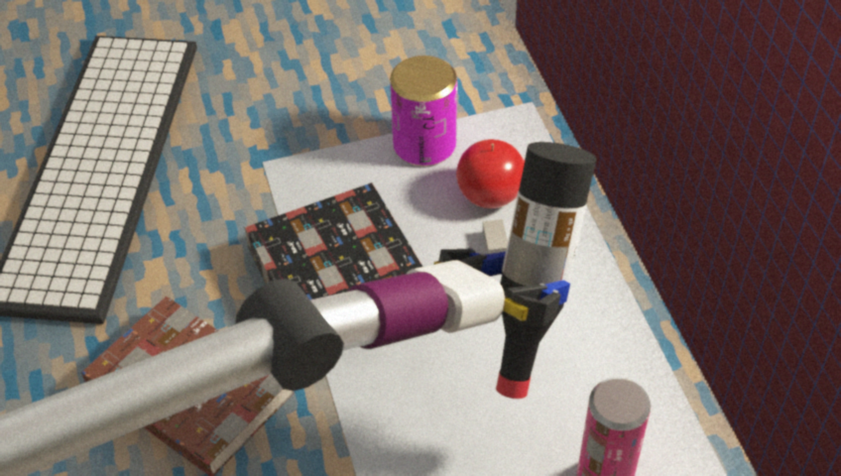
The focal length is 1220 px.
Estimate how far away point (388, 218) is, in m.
1.308
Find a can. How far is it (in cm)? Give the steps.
Position in the image: (614, 428)
Endpoints: (585, 424), (645, 434)
Size in pixels = √((645 - 585)² + (434 - 424)²) = 61 px
True size ≈ 5.1 cm
Distance = focal length × true size / size in pixels = 1220 × 5.1 / 61 = 102.0 cm
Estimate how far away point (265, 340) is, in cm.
86.2
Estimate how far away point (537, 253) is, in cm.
104.5
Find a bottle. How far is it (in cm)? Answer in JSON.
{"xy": [541, 245], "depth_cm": 104.2}
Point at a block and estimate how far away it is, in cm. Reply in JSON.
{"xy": [494, 236], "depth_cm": 131.3}
